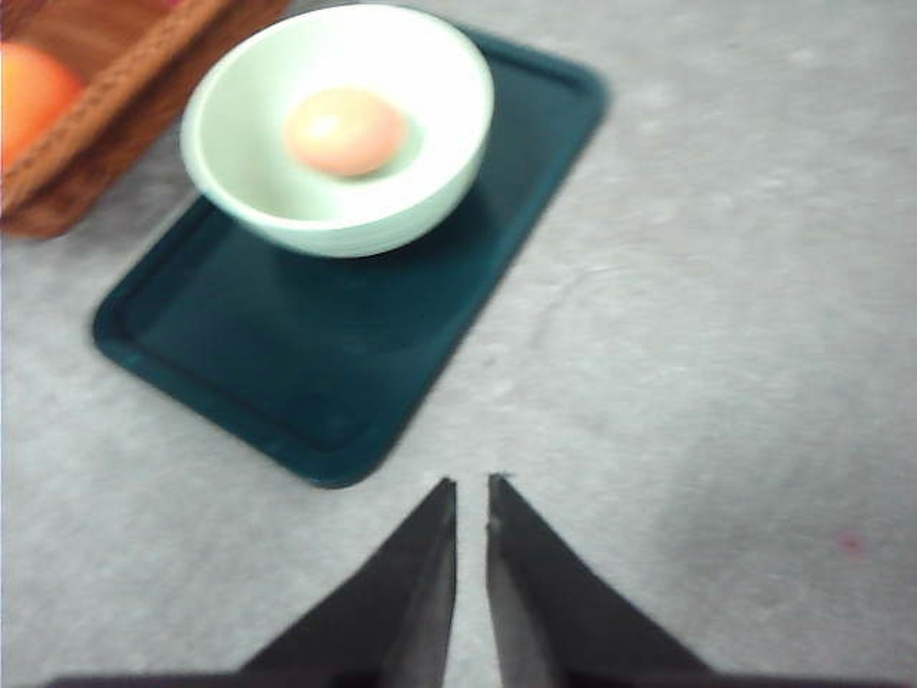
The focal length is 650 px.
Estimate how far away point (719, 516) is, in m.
0.258
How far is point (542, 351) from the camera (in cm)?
29.6
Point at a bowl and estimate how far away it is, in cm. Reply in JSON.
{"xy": [399, 53], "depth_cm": 31.9}
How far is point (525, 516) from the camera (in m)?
0.106
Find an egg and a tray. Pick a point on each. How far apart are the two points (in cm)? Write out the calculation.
Egg: pixel (346, 132), depth: about 30.3 cm
Tray: pixel (307, 354), depth: about 30.1 cm
Gap across the image: about 10.5 cm
Depth gap = 30.3 - 30.1 = 0.2 cm
Straight-line distance = sqrt(gap across the image^2 + depth gap^2) = sqrt(10.5^2 + 0.2^2) = 10.5 cm
